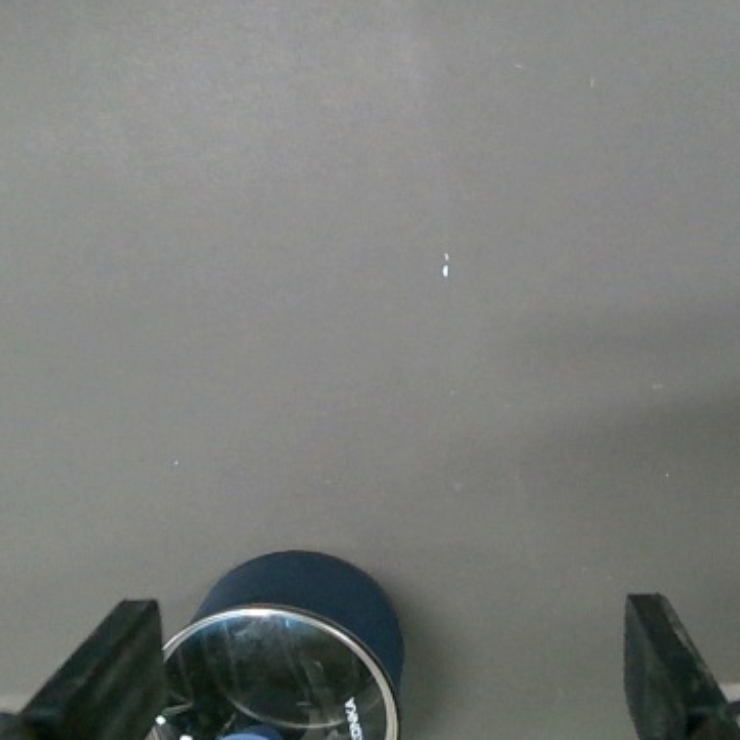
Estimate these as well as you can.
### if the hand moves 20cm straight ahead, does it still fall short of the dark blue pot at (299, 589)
yes

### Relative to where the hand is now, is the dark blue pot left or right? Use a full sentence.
Compared with the jaws, the dark blue pot is off to the left.

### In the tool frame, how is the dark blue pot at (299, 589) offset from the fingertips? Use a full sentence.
The hand-frame displacement from the fingertips to the dark blue pot at (299, 589) is 8.9cm left, 13.3cm down and 35.9cm forward.

